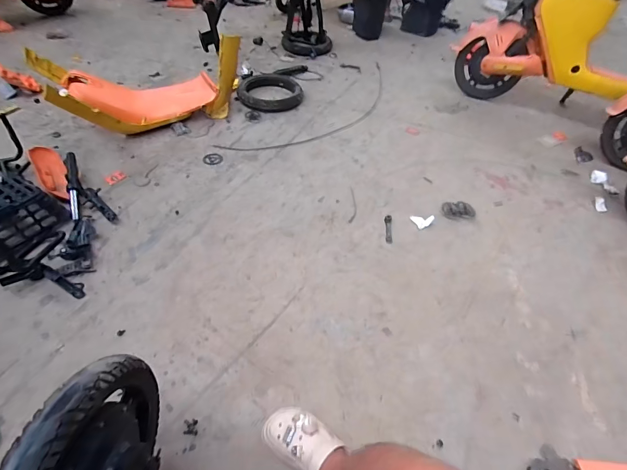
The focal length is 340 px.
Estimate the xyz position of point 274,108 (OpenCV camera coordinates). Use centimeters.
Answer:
(-21.0, -68.0, 181.6)

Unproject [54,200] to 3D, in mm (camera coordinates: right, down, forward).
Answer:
(-913, -122, 1195)

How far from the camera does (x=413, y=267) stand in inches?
45.43

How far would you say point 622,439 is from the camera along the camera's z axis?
0.856 m

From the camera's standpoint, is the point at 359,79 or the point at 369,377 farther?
the point at 359,79

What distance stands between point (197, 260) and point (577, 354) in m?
1.192

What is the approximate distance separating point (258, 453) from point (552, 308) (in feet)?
3.251

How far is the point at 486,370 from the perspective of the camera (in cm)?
93.8

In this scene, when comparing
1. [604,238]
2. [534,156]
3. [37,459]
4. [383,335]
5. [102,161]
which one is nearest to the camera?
[37,459]

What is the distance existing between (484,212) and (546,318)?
1.566 feet

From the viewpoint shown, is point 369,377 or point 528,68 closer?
point 369,377

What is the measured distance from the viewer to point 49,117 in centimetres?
162.9

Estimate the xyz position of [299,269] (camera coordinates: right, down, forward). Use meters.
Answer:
(-0.046, 0.115, 1.137)

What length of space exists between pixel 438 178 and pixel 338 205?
1.652 feet

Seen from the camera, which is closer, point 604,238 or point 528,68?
point 604,238

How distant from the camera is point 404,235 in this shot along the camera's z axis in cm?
128.6

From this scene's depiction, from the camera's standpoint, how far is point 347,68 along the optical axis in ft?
7.298

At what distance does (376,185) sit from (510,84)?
119.4 centimetres

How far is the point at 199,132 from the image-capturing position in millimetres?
1647

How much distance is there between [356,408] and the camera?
862 millimetres

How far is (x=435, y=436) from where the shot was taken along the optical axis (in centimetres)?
82.9

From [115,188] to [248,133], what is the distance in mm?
654

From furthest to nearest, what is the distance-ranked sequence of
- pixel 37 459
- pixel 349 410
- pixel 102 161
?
pixel 102 161, pixel 349 410, pixel 37 459
